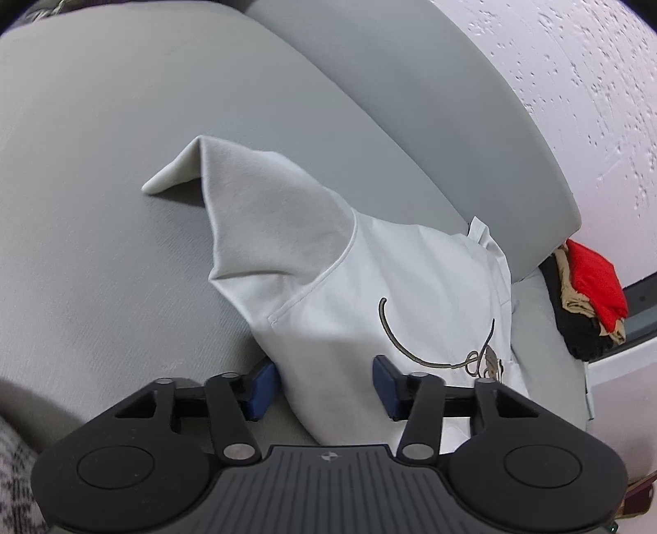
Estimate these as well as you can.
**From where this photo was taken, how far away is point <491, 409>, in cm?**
6.2 cm.

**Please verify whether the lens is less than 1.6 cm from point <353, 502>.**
No.

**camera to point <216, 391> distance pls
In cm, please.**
7.6 cm.

